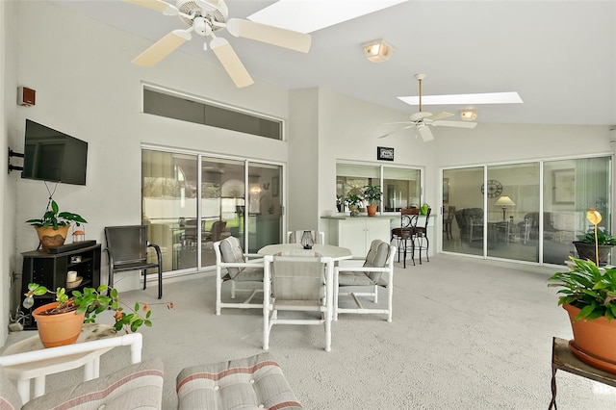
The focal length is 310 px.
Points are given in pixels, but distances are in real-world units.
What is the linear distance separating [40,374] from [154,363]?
41 cm

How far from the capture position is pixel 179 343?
2676mm

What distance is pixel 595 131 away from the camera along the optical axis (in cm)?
512

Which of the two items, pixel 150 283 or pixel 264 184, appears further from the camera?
pixel 264 184

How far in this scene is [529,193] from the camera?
19.4 ft

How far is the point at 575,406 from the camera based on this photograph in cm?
189

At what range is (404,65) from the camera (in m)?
4.07

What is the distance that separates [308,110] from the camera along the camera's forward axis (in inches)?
225

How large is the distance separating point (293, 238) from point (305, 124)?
8.04 feet

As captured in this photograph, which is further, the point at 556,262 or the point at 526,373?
the point at 556,262

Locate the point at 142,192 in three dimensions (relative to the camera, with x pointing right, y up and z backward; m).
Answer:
(-2.34, 0.18, -4.40)

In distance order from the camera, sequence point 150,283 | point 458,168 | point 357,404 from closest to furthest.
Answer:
point 357,404, point 150,283, point 458,168

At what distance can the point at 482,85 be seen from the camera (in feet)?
14.0

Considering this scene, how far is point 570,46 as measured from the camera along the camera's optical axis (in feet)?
9.77

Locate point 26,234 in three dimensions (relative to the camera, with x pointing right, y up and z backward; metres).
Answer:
(-3.05, -0.32, -3.36)

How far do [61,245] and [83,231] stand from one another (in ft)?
2.25

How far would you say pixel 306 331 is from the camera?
115 inches

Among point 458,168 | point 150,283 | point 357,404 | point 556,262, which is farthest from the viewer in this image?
point 458,168

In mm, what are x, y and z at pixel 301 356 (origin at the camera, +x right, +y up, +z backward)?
(-50, -1202, -2459)

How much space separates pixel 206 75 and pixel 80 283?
11.2ft

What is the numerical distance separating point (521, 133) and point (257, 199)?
5149 millimetres

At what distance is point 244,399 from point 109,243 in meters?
3.41

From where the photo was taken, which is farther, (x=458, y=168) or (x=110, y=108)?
(x=458, y=168)
